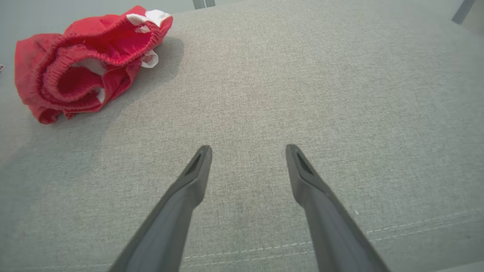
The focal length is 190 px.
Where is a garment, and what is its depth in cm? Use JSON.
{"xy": [82, 57], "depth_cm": 16.9}
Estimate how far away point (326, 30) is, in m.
0.263
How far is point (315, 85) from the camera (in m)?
0.203
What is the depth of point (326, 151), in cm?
16.6
